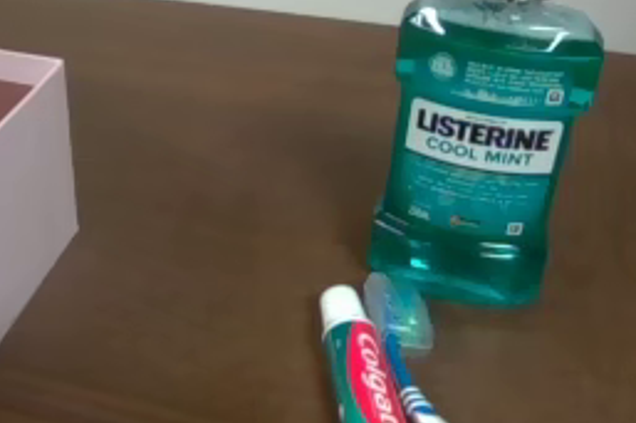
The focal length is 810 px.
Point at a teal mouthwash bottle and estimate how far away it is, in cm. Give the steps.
Pixel: (503, 50)
Opposite edges: (401, 82), (579, 111)
Apparent size = √((579 - 401)² + (111 - 82)²) = 180 px
True size ≈ 6.8 cm
Distance from the camera = focal length × true size / apparent size = 810 × 6.8 / 180 = 30.6 cm
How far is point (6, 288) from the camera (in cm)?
31.7
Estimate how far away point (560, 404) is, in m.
0.311
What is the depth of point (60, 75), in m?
0.341
